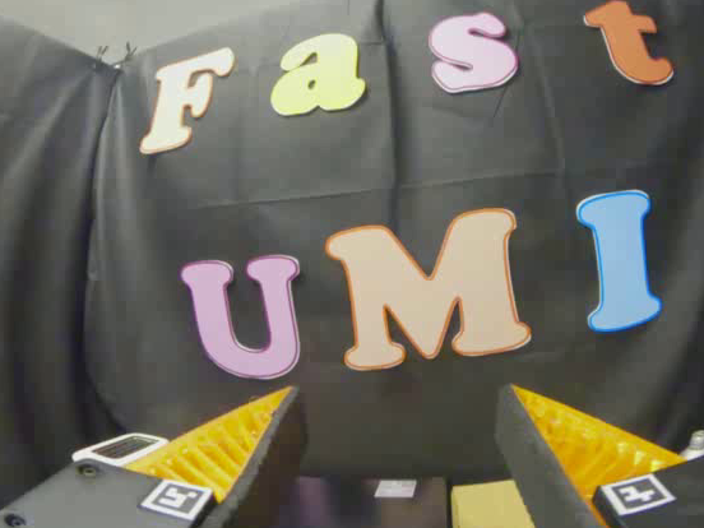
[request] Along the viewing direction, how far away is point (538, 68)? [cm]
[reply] 74.4cm.
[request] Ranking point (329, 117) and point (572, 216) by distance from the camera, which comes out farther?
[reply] Point (329, 117).
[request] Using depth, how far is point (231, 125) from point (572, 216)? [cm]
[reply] 79.3cm.
